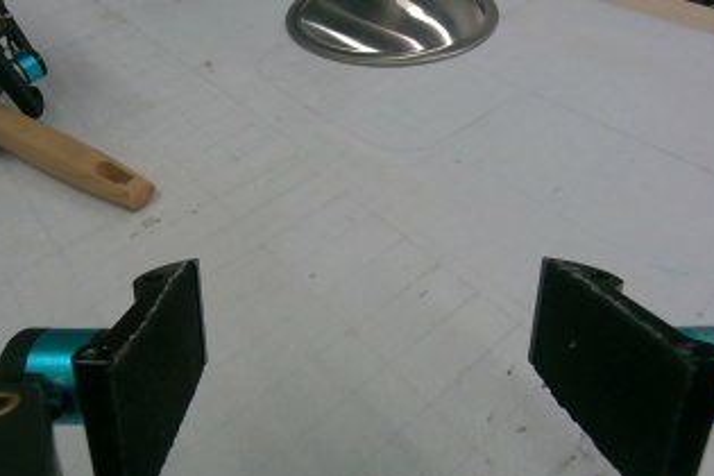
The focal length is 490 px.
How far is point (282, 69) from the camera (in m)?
0.310
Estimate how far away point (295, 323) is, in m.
0.188
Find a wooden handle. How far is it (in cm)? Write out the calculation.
Position in the image: (55, 153)
Edges: (55, 174), (72, 139)
Apparent size = √((72 − 55)² + (174 − 139)²) = 39 px
Physical size ≈ 1.9 cm
Distance from the camera = focal length × physical size / apparent size = 490 × 1.9 / 39 = 23.9 cm
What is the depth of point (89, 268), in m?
0.213
